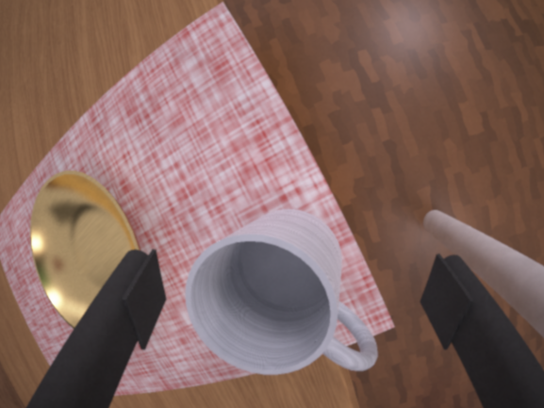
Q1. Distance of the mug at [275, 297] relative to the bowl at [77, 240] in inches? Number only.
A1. 7.5

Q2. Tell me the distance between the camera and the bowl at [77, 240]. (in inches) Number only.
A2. 9.7

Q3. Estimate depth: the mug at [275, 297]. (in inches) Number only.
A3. 8.0

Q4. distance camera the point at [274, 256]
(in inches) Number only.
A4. 7.9

